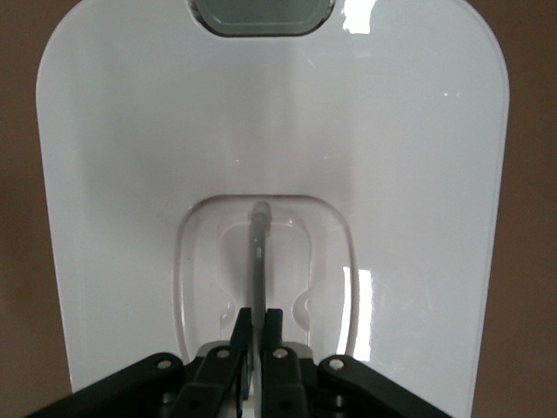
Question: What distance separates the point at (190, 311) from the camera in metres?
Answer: 0.18 meters.

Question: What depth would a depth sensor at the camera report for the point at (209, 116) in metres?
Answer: 0.16 meters.

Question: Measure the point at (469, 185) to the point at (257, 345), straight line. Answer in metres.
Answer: 0.12 meters.

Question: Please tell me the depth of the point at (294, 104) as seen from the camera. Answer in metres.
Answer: 0.15 meters.

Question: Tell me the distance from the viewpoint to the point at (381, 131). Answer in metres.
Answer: 0.16 meters.

